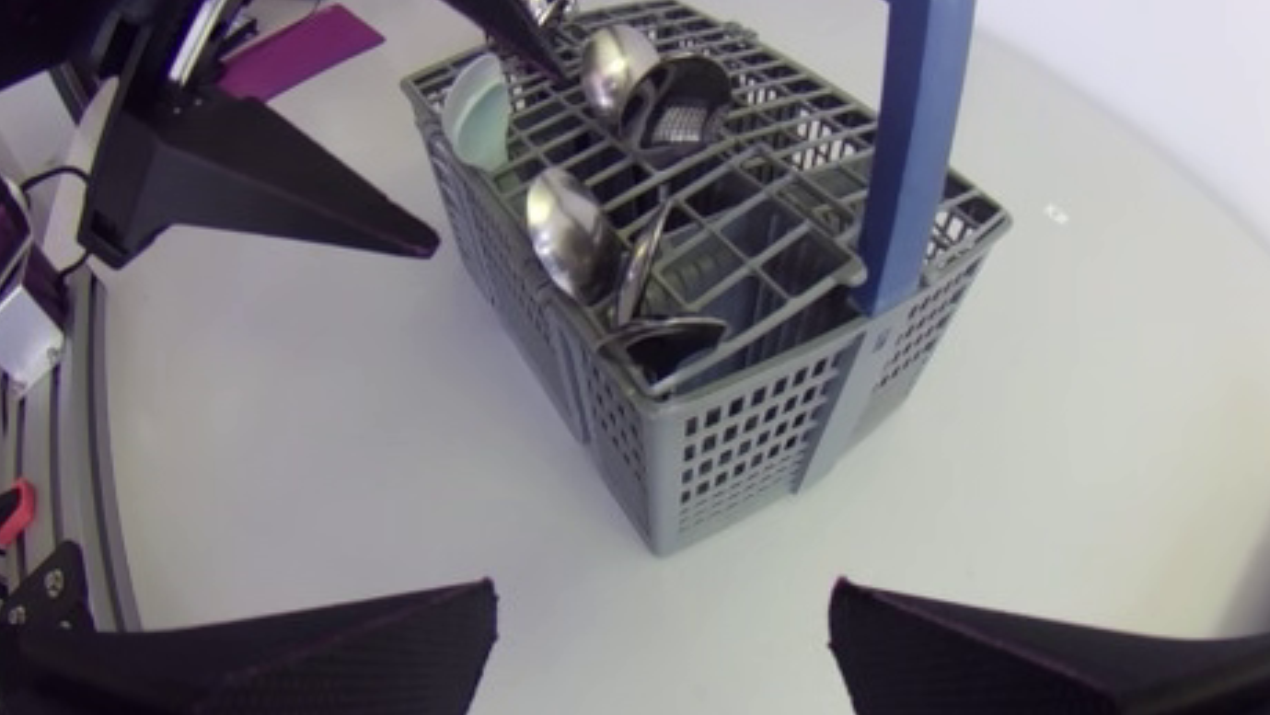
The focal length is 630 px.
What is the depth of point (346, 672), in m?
0.061
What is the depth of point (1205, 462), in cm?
27.0
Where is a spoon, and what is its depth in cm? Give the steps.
Location: (575, 244)
Edges: (539, 255), (602, 215)
Span in the image = sqrt((602 - 539)^2 + (255 - 215)^2) = 75 px
Physical span ≈ 1.8 cm
Depth = focal length * physical span / span in the image = 630 * 1.8 / 75 = 15.1 cm
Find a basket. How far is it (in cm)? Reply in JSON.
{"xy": [710, 440], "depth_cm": 17.7}
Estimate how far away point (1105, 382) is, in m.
0.297
